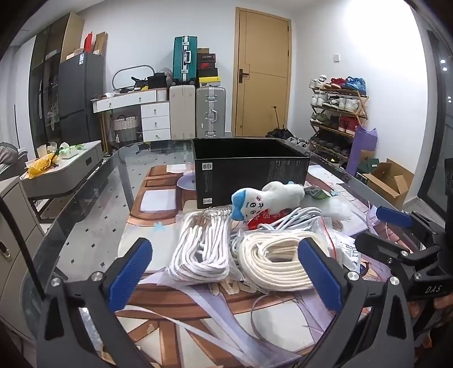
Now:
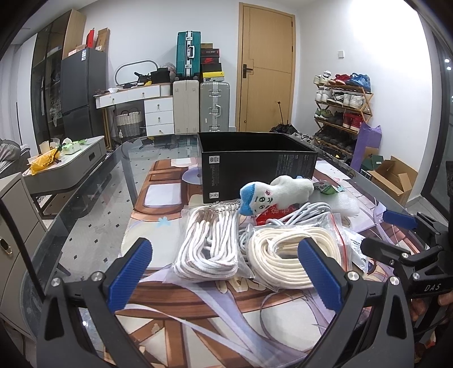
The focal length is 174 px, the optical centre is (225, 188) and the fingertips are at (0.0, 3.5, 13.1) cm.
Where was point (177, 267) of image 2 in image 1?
[170, 270]
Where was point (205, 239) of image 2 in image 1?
[197, 243]
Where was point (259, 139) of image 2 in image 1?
[252, 145]
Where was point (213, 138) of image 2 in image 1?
[206, 144]
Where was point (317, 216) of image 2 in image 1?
[308, 220]
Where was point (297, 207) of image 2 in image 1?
[288, 211]
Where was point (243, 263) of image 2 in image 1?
[233, 266]
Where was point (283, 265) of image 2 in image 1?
[273, 269]
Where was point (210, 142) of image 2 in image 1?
[203, 149]
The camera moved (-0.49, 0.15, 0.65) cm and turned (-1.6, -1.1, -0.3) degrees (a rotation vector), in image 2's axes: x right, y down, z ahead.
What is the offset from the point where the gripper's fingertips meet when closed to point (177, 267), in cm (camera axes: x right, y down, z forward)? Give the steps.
In image 1: (170, 270)
Lens distortion: too large to triangulate
Depth ~ 13.1 cm
Right of the camera ~ -4.0 cm
Down from the camera ~ 6.6 cm
Offset = (right, down, depth) - fingertips = (-4.0, 6.6, 13.1) - (0.0, 3.5, 13.1) = (-4.0, 3.1, 0.0) cm
Is that point where the fingertips would close? no
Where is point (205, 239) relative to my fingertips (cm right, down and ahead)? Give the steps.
In image 1: (197, 243)
Lens distortion: small
With the camera's turn undone = (197, 243) rotated by (1.6, 1.1, 0.3) degrees = (200, 237)
Parallax in x = 200 - 205 = -5 px, too small to triangulate
Depth ~ 15.6 cm
Right of the camera ~ -1.9 cm
Down from the camera ~ 4.7 cm
Offset = (right, down, depth) - fingertips = (-1.9, 4.7, 15.6) - (0.0, 3.5, 13.1) = (-1.9, 1.2, 2.5) cm
Is that point where the fingertips would close? no
